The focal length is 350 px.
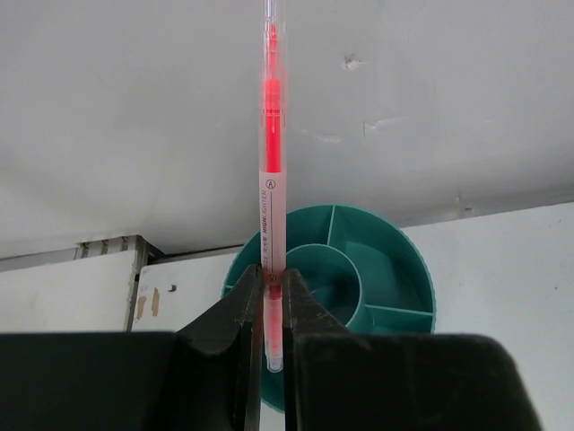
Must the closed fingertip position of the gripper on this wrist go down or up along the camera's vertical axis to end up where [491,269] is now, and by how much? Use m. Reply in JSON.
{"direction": "down", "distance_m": 0.026}

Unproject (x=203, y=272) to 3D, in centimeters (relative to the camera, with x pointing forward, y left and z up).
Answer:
(37.9, 9.3, -5.6)

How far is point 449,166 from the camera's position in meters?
0.333

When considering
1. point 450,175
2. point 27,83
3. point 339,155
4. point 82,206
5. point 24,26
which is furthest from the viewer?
point 82,206

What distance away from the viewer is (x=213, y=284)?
1.215 feet

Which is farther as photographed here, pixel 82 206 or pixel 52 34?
pixel 82 206

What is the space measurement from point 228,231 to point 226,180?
3.75 inches

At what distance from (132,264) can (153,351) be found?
0.412m

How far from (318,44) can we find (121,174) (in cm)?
21.8

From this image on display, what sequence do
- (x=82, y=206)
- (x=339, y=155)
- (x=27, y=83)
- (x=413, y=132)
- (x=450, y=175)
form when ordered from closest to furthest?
(x=27, y=83), (x=413, y=132), (x=339, y=155), (x=450, y=175), (x=82, y=206)

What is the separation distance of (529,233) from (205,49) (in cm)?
30.0

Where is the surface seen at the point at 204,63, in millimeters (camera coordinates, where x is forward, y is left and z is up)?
(228, 56, 103)

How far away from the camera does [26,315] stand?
42.4cm

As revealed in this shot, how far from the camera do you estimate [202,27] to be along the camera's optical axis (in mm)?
207

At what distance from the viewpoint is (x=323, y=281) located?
0.911 ft

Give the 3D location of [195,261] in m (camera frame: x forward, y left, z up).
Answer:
(0.387, 0.103, -0.045)

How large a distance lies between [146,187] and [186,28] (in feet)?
0.586

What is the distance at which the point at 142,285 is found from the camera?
1.299 feet

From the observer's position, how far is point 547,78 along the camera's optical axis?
24.8 centimetres

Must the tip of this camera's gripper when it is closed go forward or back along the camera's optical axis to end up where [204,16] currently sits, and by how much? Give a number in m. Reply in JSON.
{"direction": "forward", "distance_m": 0.052}

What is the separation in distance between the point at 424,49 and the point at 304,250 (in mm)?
153

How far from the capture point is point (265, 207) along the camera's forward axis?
0.128 metres

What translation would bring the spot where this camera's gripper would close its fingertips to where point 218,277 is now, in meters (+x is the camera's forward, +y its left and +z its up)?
(0.223, 0.070, -0.044)

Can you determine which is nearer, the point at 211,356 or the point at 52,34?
the point at 211,356

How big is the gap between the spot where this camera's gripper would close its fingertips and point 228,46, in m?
0.147

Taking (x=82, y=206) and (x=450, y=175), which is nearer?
(x=450, y=175)

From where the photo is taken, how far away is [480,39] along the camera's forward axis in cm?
21.9
